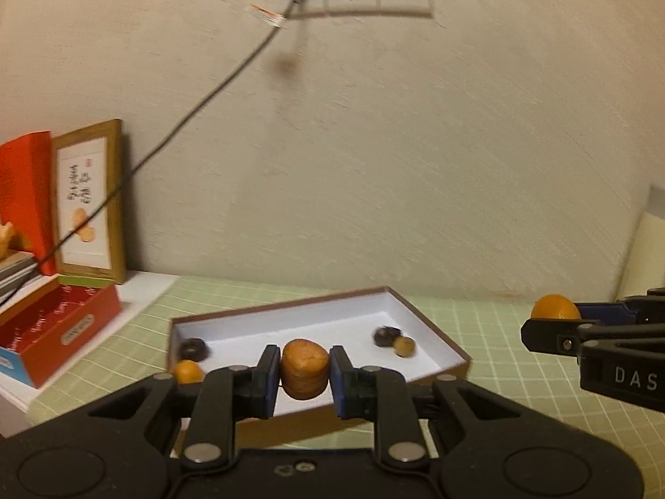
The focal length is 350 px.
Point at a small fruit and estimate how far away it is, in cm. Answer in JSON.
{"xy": [304, 368], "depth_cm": 13.4}
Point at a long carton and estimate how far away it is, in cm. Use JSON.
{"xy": [48, 337], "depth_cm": 38.0}
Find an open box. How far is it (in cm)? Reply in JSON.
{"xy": [432, 330], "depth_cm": 43.0}
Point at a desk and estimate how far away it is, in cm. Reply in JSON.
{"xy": [509, 378], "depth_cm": 37.8}
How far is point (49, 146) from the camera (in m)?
0.65
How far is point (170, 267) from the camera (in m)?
0.73
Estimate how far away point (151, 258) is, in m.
0.73
